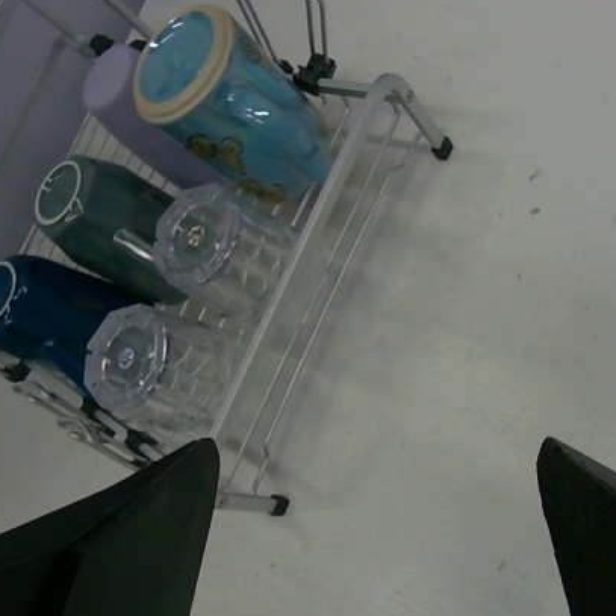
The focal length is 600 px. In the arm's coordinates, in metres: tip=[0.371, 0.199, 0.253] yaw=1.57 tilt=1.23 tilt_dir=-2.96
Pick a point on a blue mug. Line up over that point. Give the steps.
Blue mug: pixel (208, 85)
Going straight down, the gripper lands at: (562, 505)
Offset right in the picture ≈ -0.150 m
Offset up in the picture ≈ 0.234 m
Picture right, in the arm's axes = (cos(yaw), sin(yaw)) = (cos(1.57), sin(1.57)) = (0.001, 1.000)
Picture up, in the arm's axes = (-sin(yaw), cos(yaw)) = (-1.000, 0.001)
Move = offset right * picture right + offset up * picture up = -0.150 * (0.001, 1.000) + 0.234 * (-1.000, 0.001) = (-0.234, -0.150) m
Goal = tip + move = (0.371, 0.199) + (-0.234, -0.150) = (0.137, 0.049) m
Distance to move = sqrt((-0.234)^2 + (-0.150)^2) = 0.278 m
Lined up already (within 0.02 m)? 0.278 >= 0.02, so no
